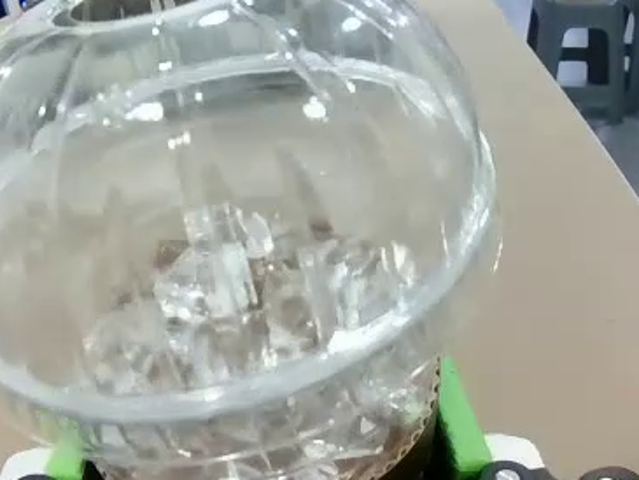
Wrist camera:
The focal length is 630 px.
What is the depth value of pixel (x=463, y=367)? About 0.243m.
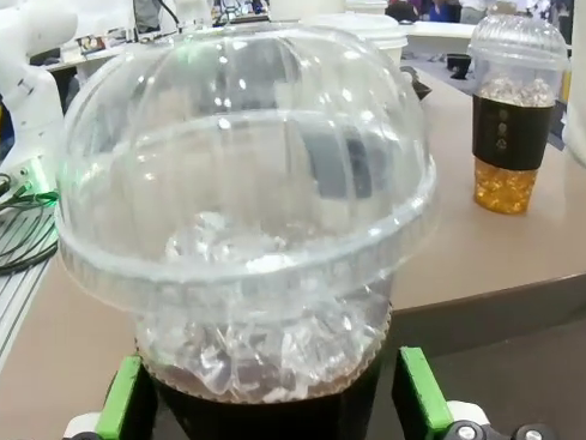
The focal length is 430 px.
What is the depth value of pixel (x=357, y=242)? About 0.075m.
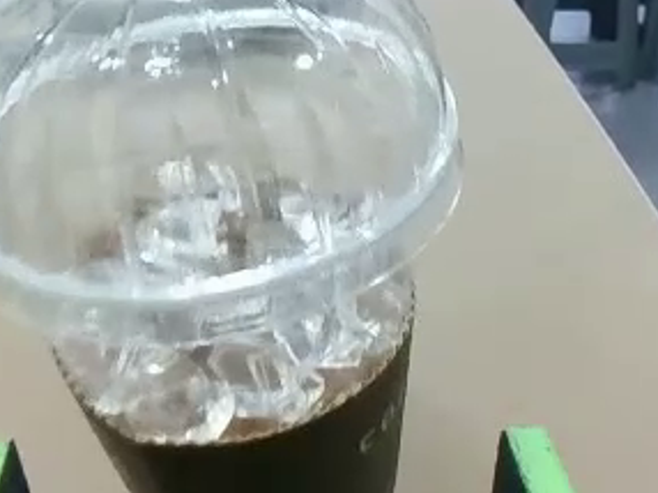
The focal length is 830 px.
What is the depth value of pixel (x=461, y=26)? About 0.482m.
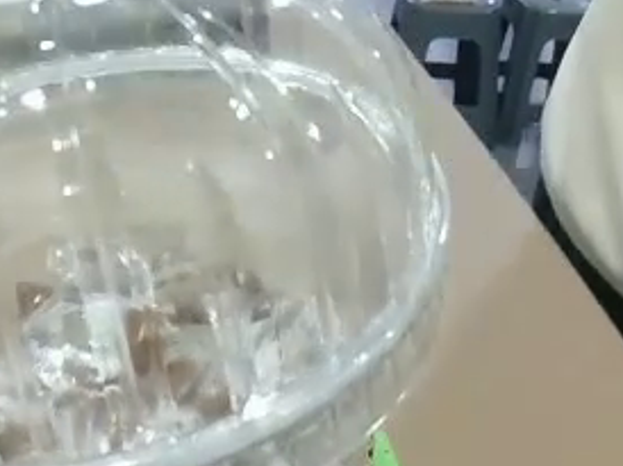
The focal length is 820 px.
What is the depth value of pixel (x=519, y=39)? About 2.291m.
